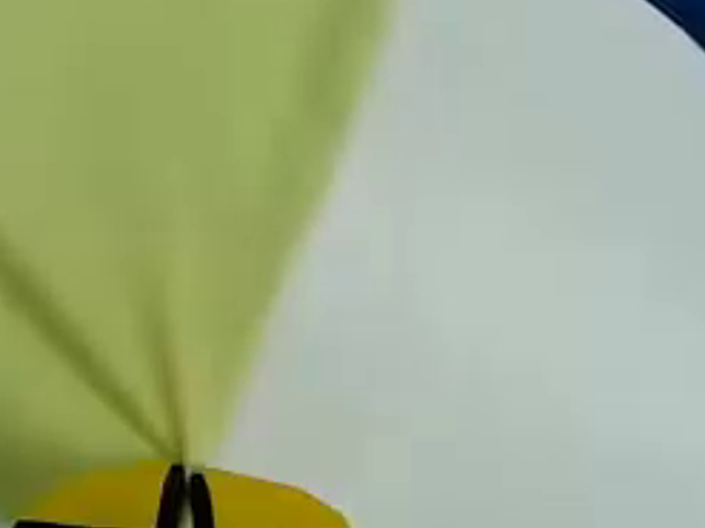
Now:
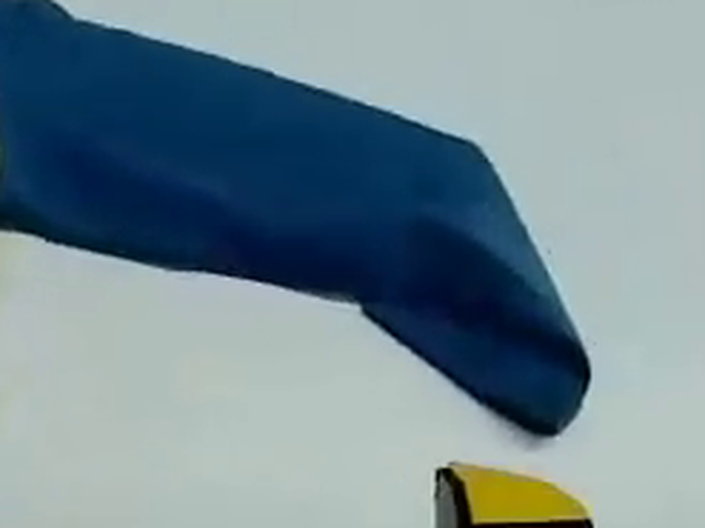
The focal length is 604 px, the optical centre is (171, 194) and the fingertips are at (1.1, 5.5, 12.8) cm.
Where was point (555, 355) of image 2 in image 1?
out of view
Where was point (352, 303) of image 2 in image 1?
out of view
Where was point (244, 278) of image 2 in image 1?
[660, 10]
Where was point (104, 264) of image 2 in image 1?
out of view
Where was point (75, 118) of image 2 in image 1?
out of view
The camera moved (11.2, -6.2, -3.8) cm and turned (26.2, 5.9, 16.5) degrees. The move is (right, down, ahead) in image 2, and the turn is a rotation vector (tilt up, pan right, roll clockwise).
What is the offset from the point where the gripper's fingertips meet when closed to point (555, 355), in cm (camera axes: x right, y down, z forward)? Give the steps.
Match in image 1: out of view, so can't triangulate
Depth ≈ 17.6 cm
Right of the camera ≈ 13.5 cm
Down from the camera ≈ 5.7 cm
From the fingertips = (right, down, depth) - fingertips = (13.5, 5.7, 17.6) - (1.1, 5.5, 12.8) = (12.4, 0.2, 4.8) cm
Between the fingers? no
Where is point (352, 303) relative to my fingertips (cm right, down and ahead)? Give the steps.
Match in image 1: out of view, so can't triangulate
Depth ≈ 21.1 cm
Right of the camera ≈ 6.6 cm
Down from the camera ≈ 4.0 cm
From the fingertips = (right, down, depth) - fingertips = (6.6, 4.0, 21.1) - (1.1, 5.5, 12.8) = (5.5, -1.5, 8.3) cm
Between the fingers? no
